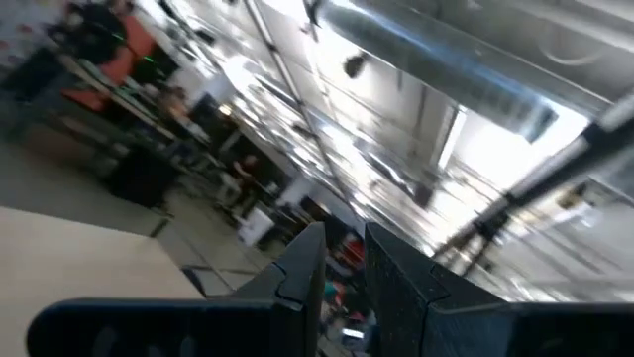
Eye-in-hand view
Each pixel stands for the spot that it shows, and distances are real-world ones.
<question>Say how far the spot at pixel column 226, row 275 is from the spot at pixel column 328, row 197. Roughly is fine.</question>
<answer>241 centimetres</answer>
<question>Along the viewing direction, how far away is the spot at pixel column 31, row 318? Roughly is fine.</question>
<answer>19 centimetres</answer>
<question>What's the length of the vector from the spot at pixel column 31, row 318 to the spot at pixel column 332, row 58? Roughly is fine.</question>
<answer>387 centimetres</answer>
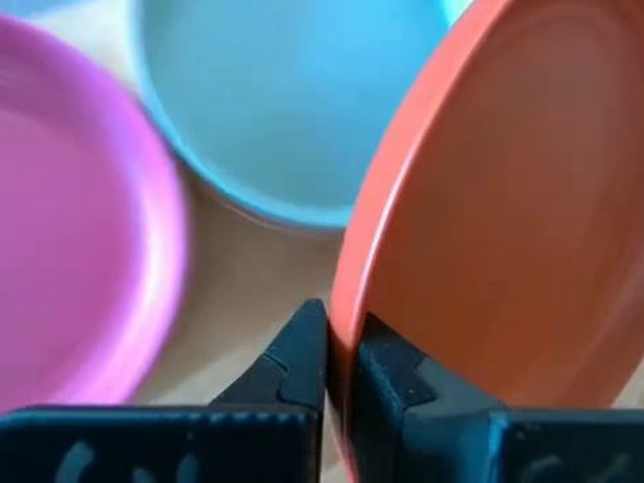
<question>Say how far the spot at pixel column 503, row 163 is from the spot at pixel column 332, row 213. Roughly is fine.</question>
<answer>9 centimetres</answer>
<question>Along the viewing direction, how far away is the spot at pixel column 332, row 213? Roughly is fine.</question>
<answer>20 centimetres</answer>
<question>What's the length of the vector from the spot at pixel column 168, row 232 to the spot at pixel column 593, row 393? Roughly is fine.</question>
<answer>19 centimetres</answer>
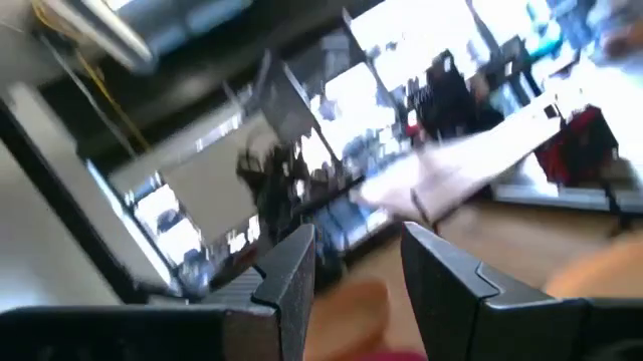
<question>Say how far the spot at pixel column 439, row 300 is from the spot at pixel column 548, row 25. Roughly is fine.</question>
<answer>386 centimetres</answer>
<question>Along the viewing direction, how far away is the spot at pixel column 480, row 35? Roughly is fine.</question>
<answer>303 centimetres</answer>
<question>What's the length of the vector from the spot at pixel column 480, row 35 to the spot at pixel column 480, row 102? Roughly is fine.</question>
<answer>72 centimetres</answer>
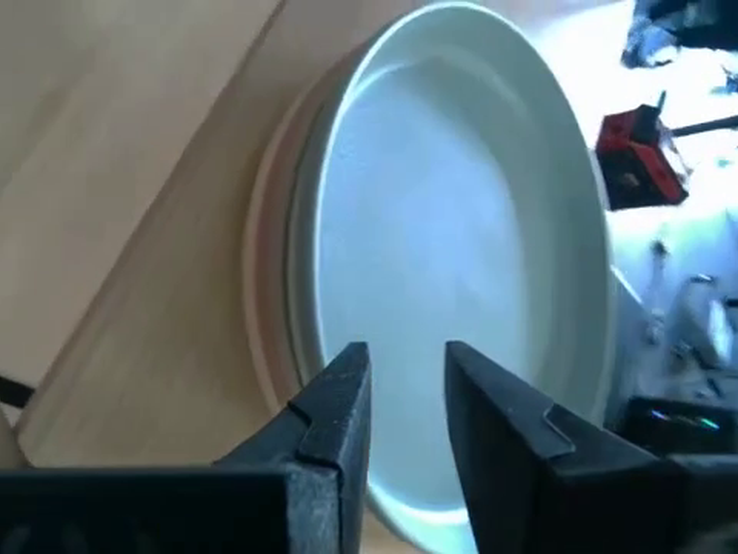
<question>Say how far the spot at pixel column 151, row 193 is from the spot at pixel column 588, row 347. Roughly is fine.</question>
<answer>24 centimetres</answer>
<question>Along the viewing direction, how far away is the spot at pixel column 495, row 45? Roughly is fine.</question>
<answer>19 centimetres</answer>
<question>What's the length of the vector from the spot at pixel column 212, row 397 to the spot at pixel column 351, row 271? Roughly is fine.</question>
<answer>6 centimetres</answer>
